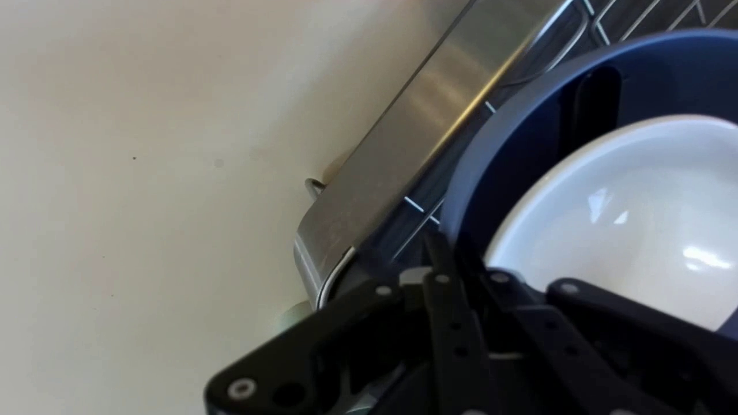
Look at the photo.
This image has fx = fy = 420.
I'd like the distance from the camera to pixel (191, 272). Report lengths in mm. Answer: 318 mm
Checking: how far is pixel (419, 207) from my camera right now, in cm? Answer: 31.3 cm
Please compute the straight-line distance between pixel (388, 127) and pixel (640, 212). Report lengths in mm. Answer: 130 mm
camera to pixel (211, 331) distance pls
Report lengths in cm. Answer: 34.7 cm
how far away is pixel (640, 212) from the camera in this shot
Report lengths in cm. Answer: 18.4 cm
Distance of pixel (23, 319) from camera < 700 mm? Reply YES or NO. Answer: YES
